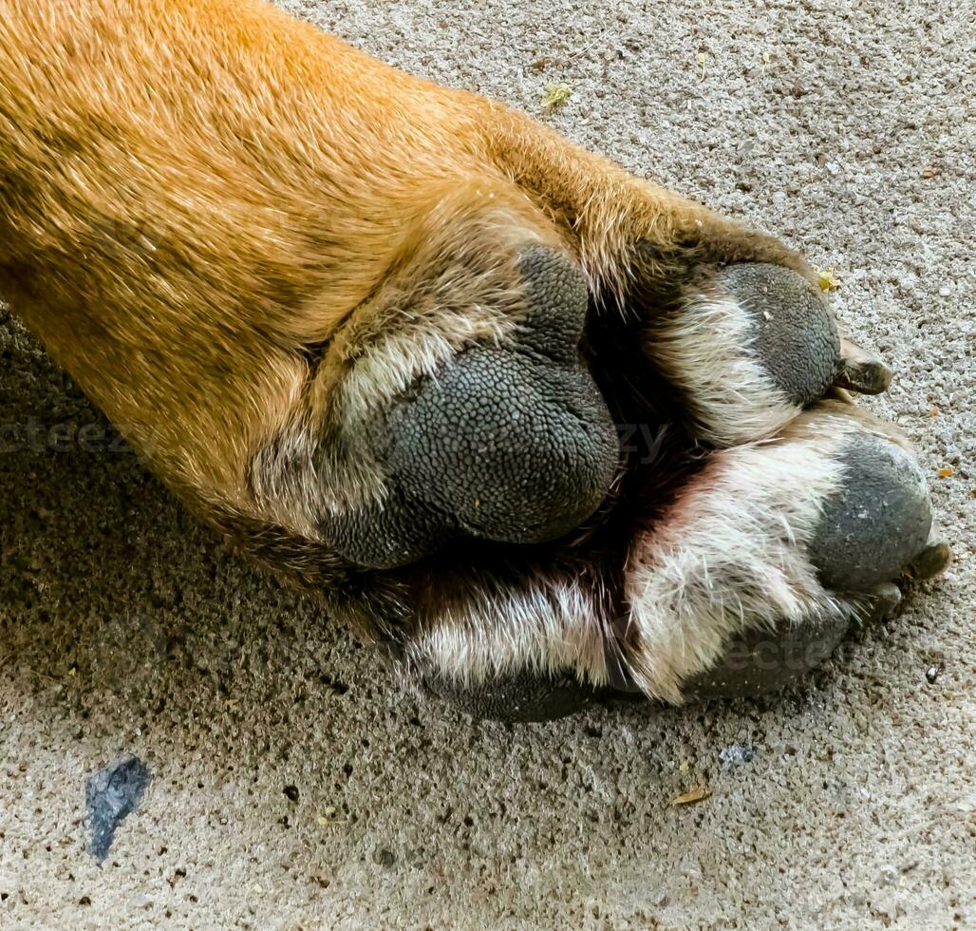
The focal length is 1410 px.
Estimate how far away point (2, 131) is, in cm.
15.4
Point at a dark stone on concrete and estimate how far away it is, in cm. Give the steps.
Pixel: (113, 800)
Edges: (92, 855), (132, 756)
Size in pixels = √((132 − 92)² + (855 − 756)²) = 107 px
Real size ≈ 1.4 cm
Distance = focal length × real size / size in pixels = 1410 × 1.4 / 107 = 18.4 cm
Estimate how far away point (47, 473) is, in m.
0.196
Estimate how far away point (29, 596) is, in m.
0.193
